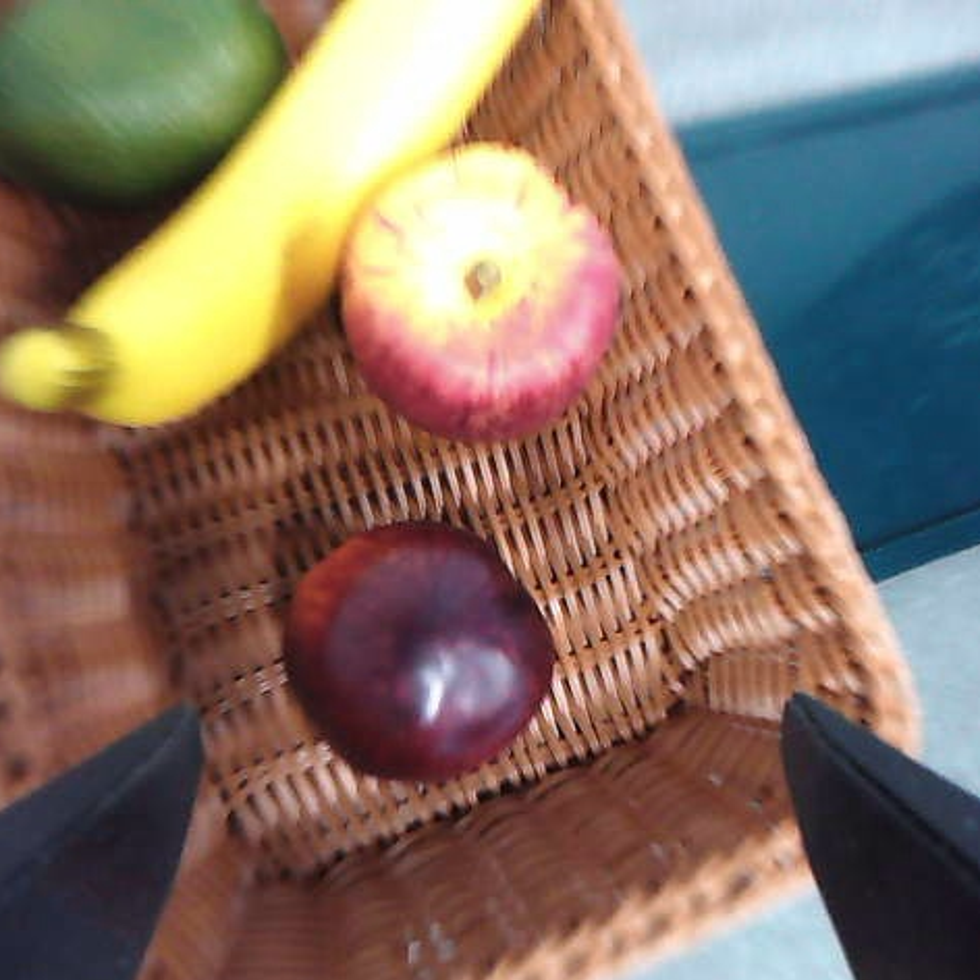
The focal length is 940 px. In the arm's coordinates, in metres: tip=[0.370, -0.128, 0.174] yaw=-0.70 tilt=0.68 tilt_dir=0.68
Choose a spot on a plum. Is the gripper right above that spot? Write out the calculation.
Plum: pixel (420, 650)
Where the gripper would land: (446, 753)
Offset right in the image ≈ -0.005 m
Offset up in the image ≈ 0.020 m
Image right, in the arm's axes = (cos(yaw), sin(yaw)) = (cos(-0.70), sin(-0.70)) = (0.765, -0.644)
Image up, in the arm's axes = (-sin(yaw), cos(yaw)) = (0.644, 0.765)
Move = offset right · image right + offset up · image up = -0.005 · (0.765, -0.644) + 0.020 · (0.644, 0.765) = (0.009, 0.019) m
New position = tip + move = (0.370, -0.128) + (0.009, 0.019) = (0.379, -0.109) m
Length of the move = √(0.009² + 0.019²) = 0.021 m
Lined up (within 0.02 m)? 0.021 ≥ 0.02, so no
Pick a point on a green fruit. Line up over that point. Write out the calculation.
Green fruit: pixel (117, 88)
Where the gripper would land: (446, 753)
Offset right in the image ≈ -0.082 m
Offset up in the image ≈ 0.157 m
Image right, in the arm's axes = (cos(yaw), sin(yaw)) = (cos(-0.70), sin(-0.70)) = (0.765, -0.644)
Image up, in the arm's axes = (-sin(yaw), cos(yaw)) = (0.644, 0.765)
Move = offset right · image right + offset up · image up = -0.082 · (0.765, -0.644) + 0.157 · (0.644, 0.765) = (0.038, 0.173) m
New position = tip + move = (0.370, -0.128) + (0.038, 0.173) = (0.408, 0.045) m
Length of the move = √(0.038² + 0.173²) = 0.177 m
Already lined up (within 0.02 m)? 0.177 ≥ 0.02, so no
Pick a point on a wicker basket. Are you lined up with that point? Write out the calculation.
Wicker basket: pixel (729, 478)
Where the gripper would land: (446, 753)
Offset right in the image ≈ 0.075 m
Offset up in the image ≈ 0.069 m
Image right, in the arm's axes = (cos(yaw), sin(yaw)) = (cos(-0.70), sin(-0.70)) = (0.765, -0.644)
Image up, in the arm's axes = (-sin(yaw), cos(yaw)) = (0.644, 0.765)
Move = offset right · image right + offset up · image up = 0.075 · (0.765, -0.644) + 0.069 · (0.644, 0.765) = (0.102, 0.004) m
New position = tip + move = (0.370, -0.128) + (0.102, 0.004) = (0.472, -0.124) m
Length of the move = √(0.102² + 0.004²) = 0.102 m
Lined up (within 0.02 m)? 0.102 ≥ 0.02, so no
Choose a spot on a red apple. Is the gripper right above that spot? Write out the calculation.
Red apple: pixel (480, 291)
Where the gripper would land: (446, 753)
Offset right in the image ≈ 0.007 m
Offset up in the image ≈ 0.104 m
Image right, in the arm's axes = (cos(yaw), sin(yaw)) = (cos(-0.70), sin(-0.70)) = (0.765, -0.644)
Image up, in the arm's axes = (-sin(yaw), cos(yaw)) = (0.644, 0.765)
Move = offset right · image right + offset up · image up = 0.007 · (0.765, -0.644) + 0.104 · (0.644, 0.765) = (0.072, 0.075) m
New position = tip + move = (0.370, -0.128) + (0.072, 0.075) = (0.442, -0.053) m
Length of the move = √(0.072² + 0.075²) = 0.104 m
Lined up (within 0.02 m)? 0.104 ≥ 0.02, so no
